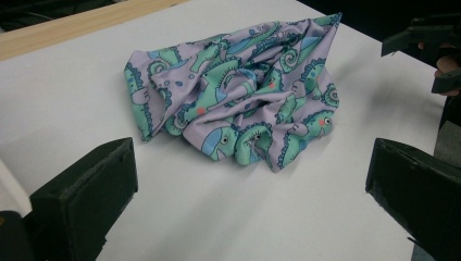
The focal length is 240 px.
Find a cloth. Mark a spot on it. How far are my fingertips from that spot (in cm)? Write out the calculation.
Where the fingertips would meet: at (250, 146), depth ≈ 11.4 cm
Cloth: at (239, 103), depth ≈ 25.0 cm
Forward = object depth - fingertip depth = 25.0 - 11.4 = 13.6 cm
Right of the fingertips ≈ 0.0 cm
Down from the fingertips ≈ -3.6 cm
Total distance = √(forward² + right² + down²) = √(13.6² + 0.0² + (-3.6)²) = 14.1 cm
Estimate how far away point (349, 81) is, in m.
0.409
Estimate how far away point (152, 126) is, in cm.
25.2
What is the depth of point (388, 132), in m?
0.346
